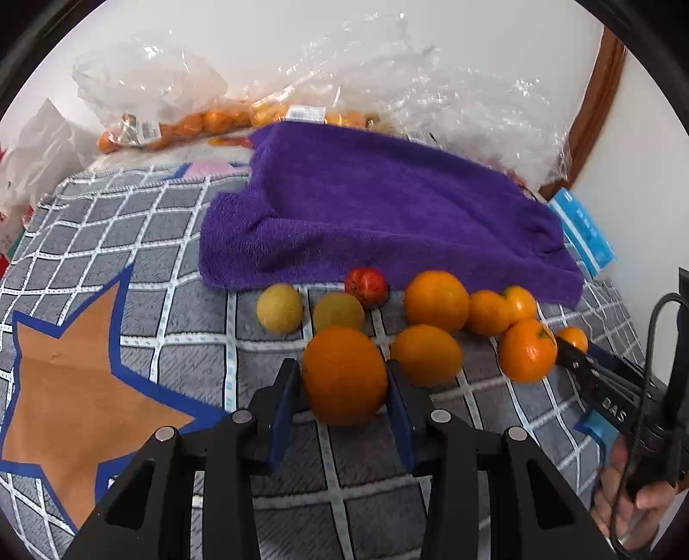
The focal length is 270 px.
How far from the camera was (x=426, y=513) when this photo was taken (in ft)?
0.282

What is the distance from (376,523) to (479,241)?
242 millimetres

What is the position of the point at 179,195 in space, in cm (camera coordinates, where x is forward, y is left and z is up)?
(18.6, 13.9, 8.9)

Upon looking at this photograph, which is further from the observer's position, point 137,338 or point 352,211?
point 352,211

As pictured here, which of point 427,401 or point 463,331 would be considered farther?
point 463,331

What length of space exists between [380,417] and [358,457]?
0.074 ft

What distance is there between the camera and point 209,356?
114 millimetres

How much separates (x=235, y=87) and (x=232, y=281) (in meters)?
0.362

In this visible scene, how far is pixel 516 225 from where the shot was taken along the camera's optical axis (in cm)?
27.1

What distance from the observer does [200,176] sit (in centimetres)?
20.7

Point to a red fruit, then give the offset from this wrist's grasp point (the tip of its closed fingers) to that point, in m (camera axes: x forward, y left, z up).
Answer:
(366, 284), offset (0.013, -0.015, 0.043)

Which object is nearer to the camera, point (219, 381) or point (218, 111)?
point (219, 381)

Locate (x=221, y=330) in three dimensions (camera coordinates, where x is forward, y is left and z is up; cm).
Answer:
(12.4, 6.0, -1.6)

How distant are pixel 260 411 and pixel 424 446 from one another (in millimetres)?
53

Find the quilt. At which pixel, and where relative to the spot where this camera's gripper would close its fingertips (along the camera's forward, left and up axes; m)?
[181,241], offset (0.026, 0.109, 0.074)

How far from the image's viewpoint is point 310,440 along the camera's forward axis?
10.3 centimetres

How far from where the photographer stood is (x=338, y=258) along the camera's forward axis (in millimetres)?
147

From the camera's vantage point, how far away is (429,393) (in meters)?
0.130

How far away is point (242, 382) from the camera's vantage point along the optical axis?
111 millimetres
